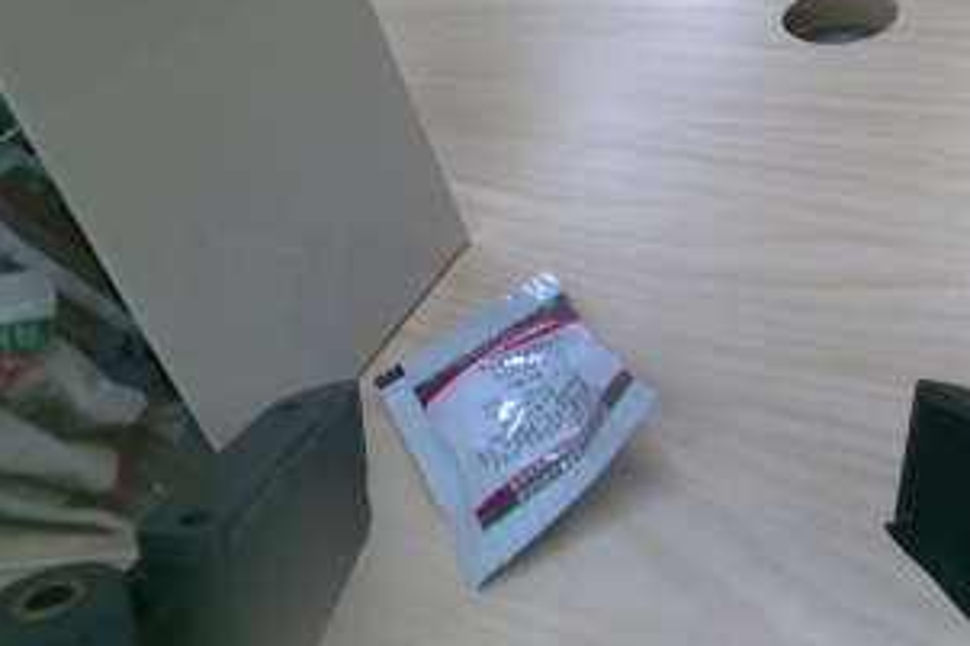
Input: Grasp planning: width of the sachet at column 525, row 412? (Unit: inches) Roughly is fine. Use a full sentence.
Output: A gripper closing on the sachet at column 525, row 412 needs an opening of about 3 inches.
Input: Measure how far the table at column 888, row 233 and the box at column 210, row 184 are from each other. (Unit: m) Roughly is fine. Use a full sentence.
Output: Measured in 3D, the distance from the table at column 888, row 233 to the box at column 210, row 184 is 0.20 metres.
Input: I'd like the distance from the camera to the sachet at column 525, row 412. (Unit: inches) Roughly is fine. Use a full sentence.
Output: In camera coordinates, the sachet at column 525, row 412 has a depth of 8 inches.
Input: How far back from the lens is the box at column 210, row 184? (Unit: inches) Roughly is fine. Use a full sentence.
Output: The distance from the camera to the box at column 210, row 184 is 7 inches.
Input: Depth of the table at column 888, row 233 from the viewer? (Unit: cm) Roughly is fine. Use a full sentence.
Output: From the viewpoint of this photo, the table at column 888, row 233 is 23 centimetres away.
